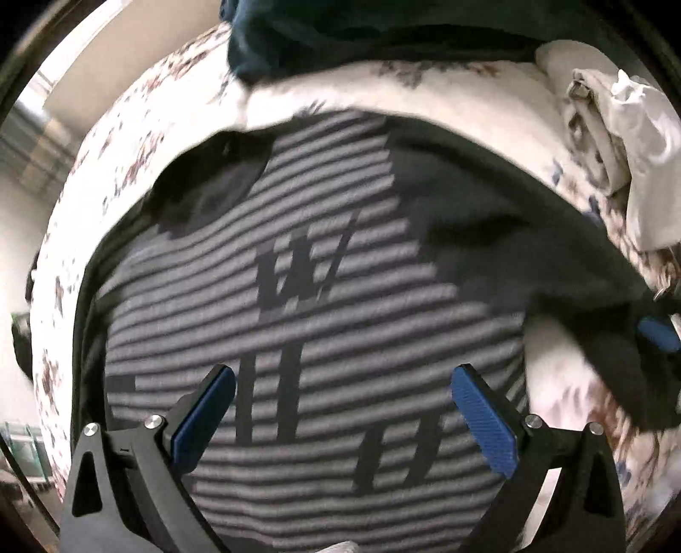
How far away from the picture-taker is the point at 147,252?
0.240m

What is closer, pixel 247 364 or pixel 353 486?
pixel 353 486

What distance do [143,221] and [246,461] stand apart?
294 millimetres

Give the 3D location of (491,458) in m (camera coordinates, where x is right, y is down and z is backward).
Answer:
(0.050, 0.058, -0.064)

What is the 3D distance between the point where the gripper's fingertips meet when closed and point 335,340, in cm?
3.8

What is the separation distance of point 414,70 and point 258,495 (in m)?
0.472

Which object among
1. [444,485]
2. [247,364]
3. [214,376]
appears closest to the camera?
[214,376]

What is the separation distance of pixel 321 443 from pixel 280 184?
0.685ft

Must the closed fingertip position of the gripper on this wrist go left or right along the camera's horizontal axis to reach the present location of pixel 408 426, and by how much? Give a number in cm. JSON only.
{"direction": "right", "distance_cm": 4.0}

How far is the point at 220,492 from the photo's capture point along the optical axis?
0.150 metres

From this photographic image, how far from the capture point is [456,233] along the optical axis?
161mm

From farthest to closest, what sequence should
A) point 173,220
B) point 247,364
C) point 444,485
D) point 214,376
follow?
point 173,220, point 247,364, point 444,485, point 214,376

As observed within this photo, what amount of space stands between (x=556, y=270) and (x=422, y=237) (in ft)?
0.338

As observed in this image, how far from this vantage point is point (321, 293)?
17.9 centimetres

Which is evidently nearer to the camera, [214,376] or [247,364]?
[214,376]

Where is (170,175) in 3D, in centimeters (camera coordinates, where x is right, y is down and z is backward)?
(-19.9, -12.9, -23.2)

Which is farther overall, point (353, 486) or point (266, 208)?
point (266, 208)

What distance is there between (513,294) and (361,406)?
0.123 meters

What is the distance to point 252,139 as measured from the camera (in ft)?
0.740

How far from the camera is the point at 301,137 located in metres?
0.223

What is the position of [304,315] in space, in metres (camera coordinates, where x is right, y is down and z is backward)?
(-0.027, 0.019, -0.178)

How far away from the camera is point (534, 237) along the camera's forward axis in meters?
0.148

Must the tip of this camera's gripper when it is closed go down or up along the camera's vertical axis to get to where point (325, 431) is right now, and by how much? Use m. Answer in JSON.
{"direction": "down", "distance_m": 0.059}

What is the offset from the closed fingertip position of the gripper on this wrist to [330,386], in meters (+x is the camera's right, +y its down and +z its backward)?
(-0.008, 0.029, -0.030)

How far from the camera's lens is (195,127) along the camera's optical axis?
312 mm

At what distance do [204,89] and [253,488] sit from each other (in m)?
0.623

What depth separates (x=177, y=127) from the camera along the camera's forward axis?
1.086ft
